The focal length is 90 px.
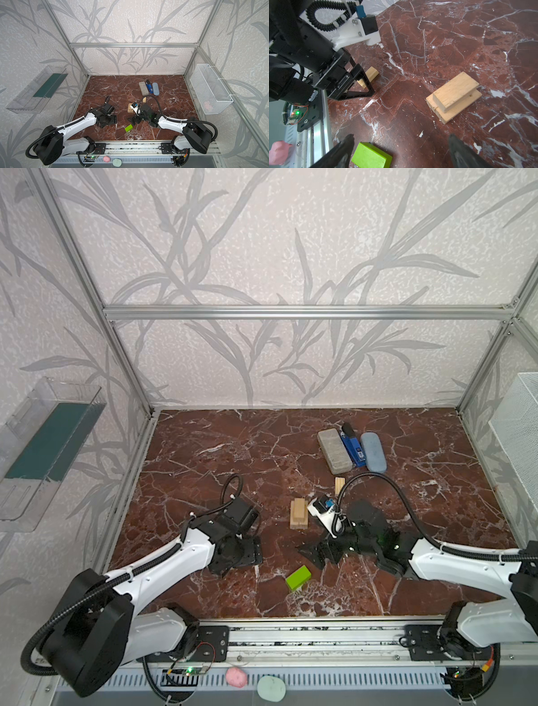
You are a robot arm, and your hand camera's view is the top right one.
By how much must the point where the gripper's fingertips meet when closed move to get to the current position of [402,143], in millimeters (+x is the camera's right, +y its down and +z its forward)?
(5, 56, 87)

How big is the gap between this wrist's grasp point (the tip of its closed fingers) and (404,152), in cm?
10.5

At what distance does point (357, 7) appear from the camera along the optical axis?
14.8 centimetres

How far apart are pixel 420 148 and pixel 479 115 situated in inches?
4.68

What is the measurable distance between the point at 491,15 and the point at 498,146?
32.0 centimetres

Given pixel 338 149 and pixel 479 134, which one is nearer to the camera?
pixel 338 149

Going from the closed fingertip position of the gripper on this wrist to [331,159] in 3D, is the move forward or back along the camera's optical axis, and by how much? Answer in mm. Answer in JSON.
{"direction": "back", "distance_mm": 30}

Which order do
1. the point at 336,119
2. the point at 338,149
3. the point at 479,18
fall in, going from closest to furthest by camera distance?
the point at 338,149, the point at 336,119, the point at 479,18

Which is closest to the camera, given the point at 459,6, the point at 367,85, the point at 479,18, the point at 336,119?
the point at 367,85

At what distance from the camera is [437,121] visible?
183 millimetres

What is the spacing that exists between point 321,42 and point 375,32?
0.088 m

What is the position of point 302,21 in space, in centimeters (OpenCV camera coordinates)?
(-13.4, -8.0, 12.9)

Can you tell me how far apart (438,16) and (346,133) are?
0.441m

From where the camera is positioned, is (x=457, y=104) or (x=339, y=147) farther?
(x=457, y=104)

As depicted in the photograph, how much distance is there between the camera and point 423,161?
0.526 ft

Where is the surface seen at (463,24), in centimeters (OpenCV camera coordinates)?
(19.0, -16.8, 28.3)

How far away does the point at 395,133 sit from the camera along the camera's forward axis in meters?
0.194

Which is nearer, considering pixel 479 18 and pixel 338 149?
pixel 338 149

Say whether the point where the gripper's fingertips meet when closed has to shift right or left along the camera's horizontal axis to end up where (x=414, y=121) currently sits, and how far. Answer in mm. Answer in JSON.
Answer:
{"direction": "right", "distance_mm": 30}

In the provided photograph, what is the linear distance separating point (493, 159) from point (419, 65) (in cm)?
21.0

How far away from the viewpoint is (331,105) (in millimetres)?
279

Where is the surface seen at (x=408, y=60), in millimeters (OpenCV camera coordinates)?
(26, -65, 276)

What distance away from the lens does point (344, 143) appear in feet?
0.261

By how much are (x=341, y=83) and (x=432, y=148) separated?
18.6 cm

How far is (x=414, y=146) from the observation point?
0.174 meters

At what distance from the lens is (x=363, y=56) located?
34.9 cm

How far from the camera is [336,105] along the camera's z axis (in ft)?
0.898
